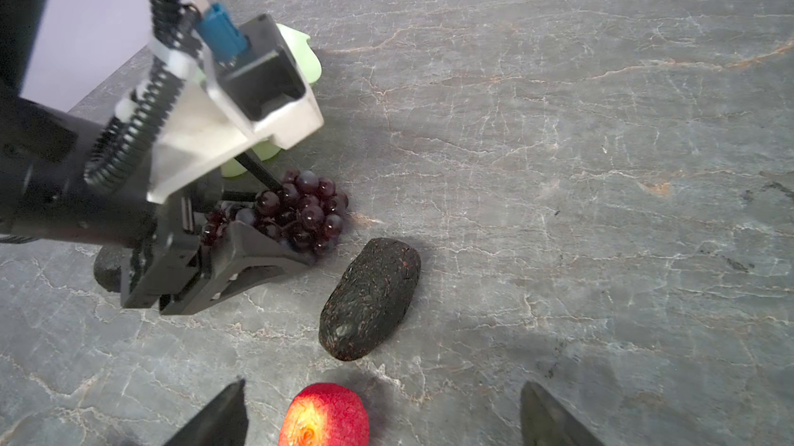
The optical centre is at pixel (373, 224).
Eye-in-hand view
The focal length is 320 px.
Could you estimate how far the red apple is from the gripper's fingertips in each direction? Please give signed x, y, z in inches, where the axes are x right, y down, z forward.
(-1.1, 2.2, 2.8)
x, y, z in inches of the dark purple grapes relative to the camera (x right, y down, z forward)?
(-2.4, -0.2, 9.8)
